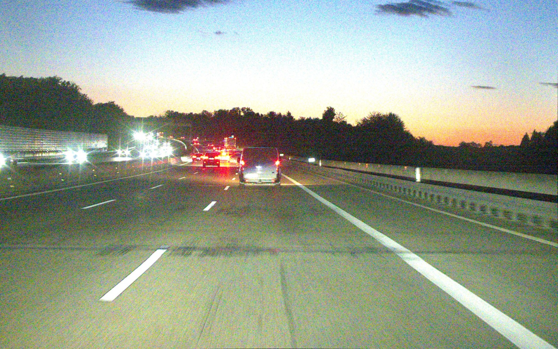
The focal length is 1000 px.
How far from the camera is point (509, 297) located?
11.3m

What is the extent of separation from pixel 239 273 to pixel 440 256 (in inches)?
160

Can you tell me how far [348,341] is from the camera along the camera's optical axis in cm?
857

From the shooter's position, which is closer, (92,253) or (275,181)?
(92,253)

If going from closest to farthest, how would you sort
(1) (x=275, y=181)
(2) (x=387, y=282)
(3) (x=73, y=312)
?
(3) (x=73, y=312) → (2) (x=387, y=282) → (1) (x=275, y=181)

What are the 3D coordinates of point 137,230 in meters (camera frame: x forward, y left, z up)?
(20.30, 2.84, -1.21)

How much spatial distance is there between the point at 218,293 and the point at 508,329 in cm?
359

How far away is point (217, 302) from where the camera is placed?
10.7 m

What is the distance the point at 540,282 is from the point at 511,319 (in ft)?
10.7

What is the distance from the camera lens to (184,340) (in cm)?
853

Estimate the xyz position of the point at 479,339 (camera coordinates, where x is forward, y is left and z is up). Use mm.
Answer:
(8665, -1759, -1453)

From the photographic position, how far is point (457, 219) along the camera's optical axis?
26.0 meters

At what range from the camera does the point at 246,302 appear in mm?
10664

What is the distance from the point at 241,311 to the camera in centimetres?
1004

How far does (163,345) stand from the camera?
322 inches

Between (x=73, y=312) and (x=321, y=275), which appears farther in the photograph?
(x=321, y=275)

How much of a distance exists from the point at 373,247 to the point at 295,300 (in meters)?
6.50

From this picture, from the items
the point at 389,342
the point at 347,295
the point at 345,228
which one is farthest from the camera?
the point at 345,228

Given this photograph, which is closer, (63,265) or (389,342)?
(389,342)

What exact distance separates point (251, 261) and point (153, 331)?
6118 mm

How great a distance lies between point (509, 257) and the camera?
15871 millimetres

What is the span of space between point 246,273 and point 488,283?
3.22 m

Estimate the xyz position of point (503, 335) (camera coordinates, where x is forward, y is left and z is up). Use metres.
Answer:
(8.88, -2.02, -1.45)
